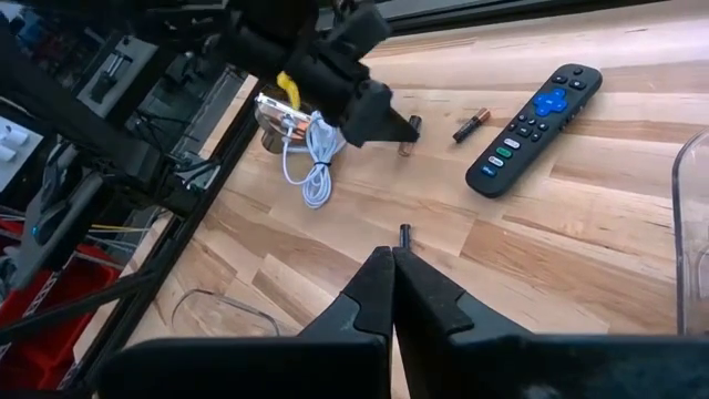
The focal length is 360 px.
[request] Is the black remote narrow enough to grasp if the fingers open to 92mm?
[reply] Yes
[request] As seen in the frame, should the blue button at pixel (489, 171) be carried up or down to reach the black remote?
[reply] up
